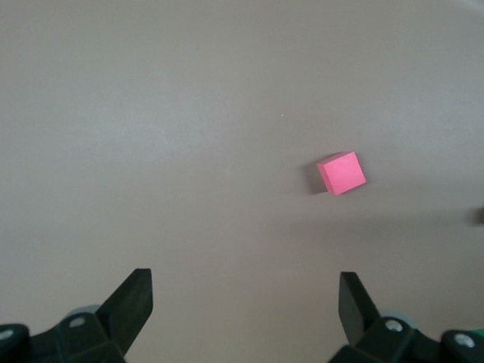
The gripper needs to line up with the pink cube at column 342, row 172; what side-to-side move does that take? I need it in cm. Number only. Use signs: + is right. +14.3
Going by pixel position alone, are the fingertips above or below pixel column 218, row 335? above
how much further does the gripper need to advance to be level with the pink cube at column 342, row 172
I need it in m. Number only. 0.398
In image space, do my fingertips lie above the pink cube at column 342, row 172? no
